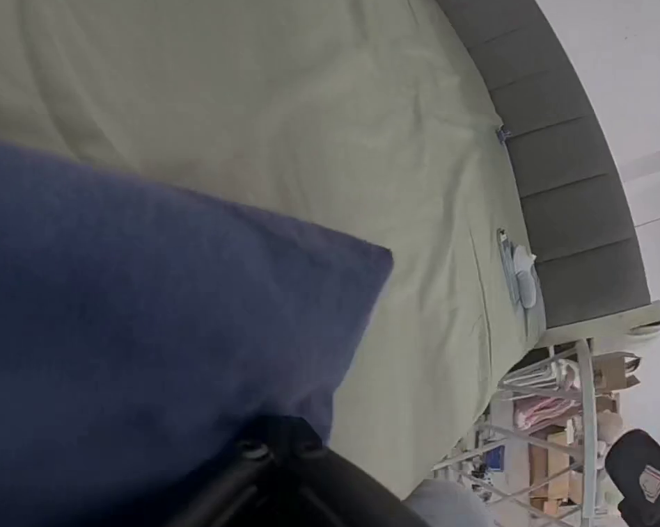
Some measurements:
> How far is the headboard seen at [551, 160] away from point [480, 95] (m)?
0.264 m
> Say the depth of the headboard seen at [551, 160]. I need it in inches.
36.4 in
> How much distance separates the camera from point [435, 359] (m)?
0.302 m
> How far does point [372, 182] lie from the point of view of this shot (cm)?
26.0 cm
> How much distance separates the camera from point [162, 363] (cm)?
9.0 cm
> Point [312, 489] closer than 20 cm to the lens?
yes
